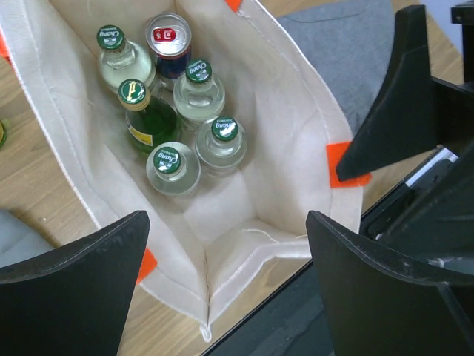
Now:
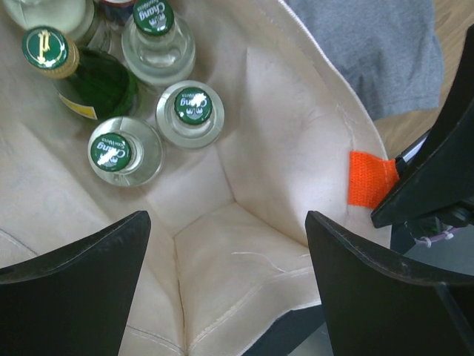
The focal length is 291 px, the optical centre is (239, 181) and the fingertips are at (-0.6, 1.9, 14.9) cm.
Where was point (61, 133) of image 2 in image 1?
[126, 156]
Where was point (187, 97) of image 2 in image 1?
[220, 122]
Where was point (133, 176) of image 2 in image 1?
[178, 183]
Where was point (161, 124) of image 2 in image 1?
[199, 148]
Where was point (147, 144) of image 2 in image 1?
[190, 160]
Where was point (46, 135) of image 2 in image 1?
[118, 155]
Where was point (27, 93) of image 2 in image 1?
[108, 128]
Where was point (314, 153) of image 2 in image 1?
[304, 154]
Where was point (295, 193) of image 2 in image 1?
[295, 191]
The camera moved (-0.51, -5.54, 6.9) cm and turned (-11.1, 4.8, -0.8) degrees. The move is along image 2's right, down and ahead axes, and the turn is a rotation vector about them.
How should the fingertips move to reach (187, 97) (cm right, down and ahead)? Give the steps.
In image 1: (220, 122)
Lens distortion: small
Corrected for the turn = (220, 122) rotated by (11.1, -4.8, 0.8) degrees = (195, 59)
Disparity in y = 59 − 97 = -38 px
Pixels from centre = 59 − 181 = -122 px
Depth = (focal length × move down − pixels from centre × move ahead) ÷ disparity = (291 × (-5.54) − (-122) × 6.9) ÷ (-38) = (-1612.14 − (-841.8)) ÷ (-38) = -770.34 ÷ (-38) = 20.3 cm
Right of the camera = (x − centre x) × depth ÷ focal length = (187 − 239) × 20.3 ÷ 291 = -3.6 cm
Down from the camera = (y − centre y) × depth ÷ focal length = (97 − 181) × 20.3 ÷ 291 = -5.9 cm
From the fingertips = (right, down, depth) − fingertips = (-3.6, -5.9, 20.3) − (-0.6, 1.9, 14.9) = (-3.0, -7.8, 5.4) cm
Would closing now pinch that exact spot? no
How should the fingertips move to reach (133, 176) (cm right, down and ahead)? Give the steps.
In image 1: (178, 183)
Lens distortion: small
Corrected for the turn = (178, 183) rotated by (11.1, -4.8, 0.8) degrees = (151, 124)
Disparity in y = 124 − 176 = -52 px
Pixels from centre = 124 − 181 = -57 px
Depth = (focal length × move down − pixels from centre × move ahead) ÷ disparity = (291 × (-5.54) − (-57) × 6.9) ÷ (-52) = (-1612.14 − (-393.3)) ÷ (-52) = -1218.84 ÷ (-52) = 23.4 cm
Right of the camera = (x − centre x) × depth ÷ focal length = (133 − 239) × 23.4 ÷ 291 = -8.5 cm
Down from the camera = (y − centre y) × depth ÷ focal length = (176 − 181) × 23.4 ÷ 291 = -0.4 cm
From the fingertips = (right, down, depth) − fingertips = (-8.5, -0.4, 23.4) − (-0.6, 1.9, 14.9) = (-7.9, -2.3, 8.5) cm
Would closing now pinch that exact spot? no
